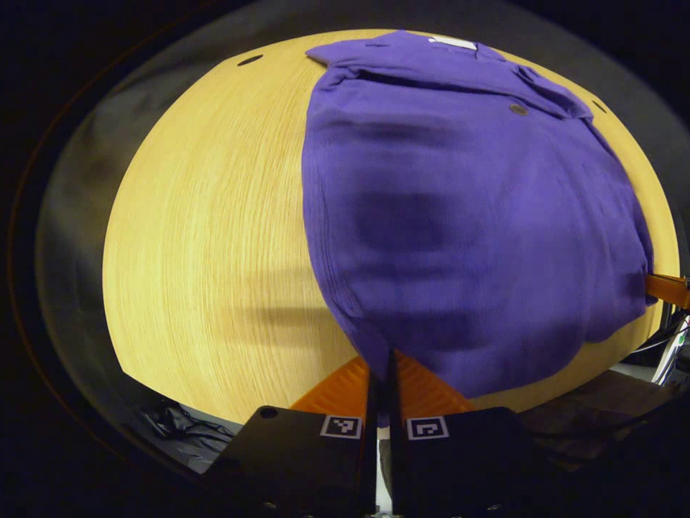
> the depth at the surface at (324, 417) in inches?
2.7
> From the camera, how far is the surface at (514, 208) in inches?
5.5
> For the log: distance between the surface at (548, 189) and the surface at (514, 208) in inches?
2.3
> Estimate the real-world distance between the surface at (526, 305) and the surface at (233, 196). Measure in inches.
10.0
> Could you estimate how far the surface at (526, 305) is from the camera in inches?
5.0
